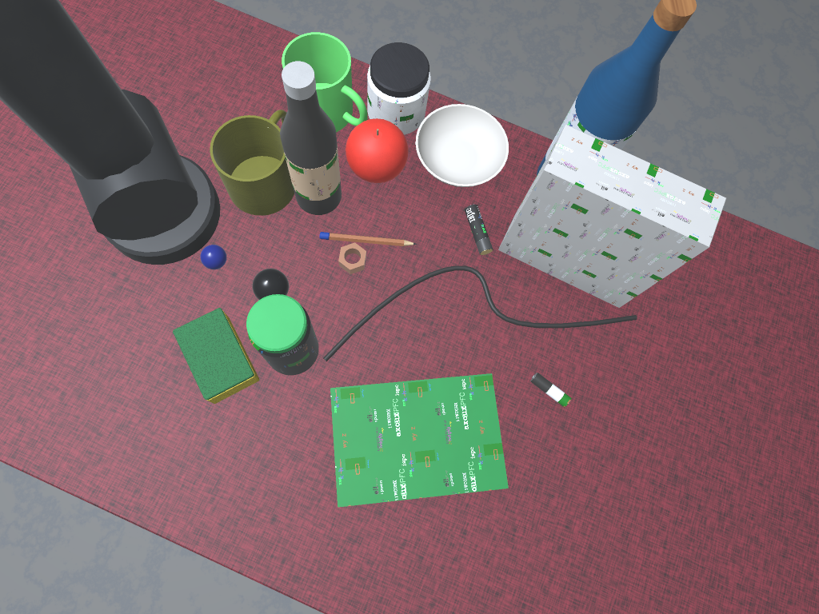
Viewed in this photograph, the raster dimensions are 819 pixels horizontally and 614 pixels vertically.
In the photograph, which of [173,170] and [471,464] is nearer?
[173,170]

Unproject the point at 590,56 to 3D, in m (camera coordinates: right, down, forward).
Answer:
(0.608, -0.841, 1.896)

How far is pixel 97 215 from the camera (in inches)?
22.17

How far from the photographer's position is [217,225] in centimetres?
71.5

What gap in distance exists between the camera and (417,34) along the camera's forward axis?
6.138 ft

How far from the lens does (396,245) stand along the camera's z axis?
2.372ft

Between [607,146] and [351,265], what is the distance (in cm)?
32.1

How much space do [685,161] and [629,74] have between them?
143.5 centimetres

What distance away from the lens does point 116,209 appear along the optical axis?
0.570m

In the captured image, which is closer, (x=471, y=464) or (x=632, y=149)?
(x=471, y=464)

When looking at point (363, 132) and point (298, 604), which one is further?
point (298, 604)

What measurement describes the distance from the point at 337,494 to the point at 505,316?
0.290 m

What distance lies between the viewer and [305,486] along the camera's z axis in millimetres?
637

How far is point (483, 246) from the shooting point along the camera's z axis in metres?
0.718

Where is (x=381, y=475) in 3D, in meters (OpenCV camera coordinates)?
(-0.031, 0.190, 0.637)

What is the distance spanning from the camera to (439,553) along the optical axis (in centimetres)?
62.6

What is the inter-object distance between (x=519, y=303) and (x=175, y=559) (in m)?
1.142
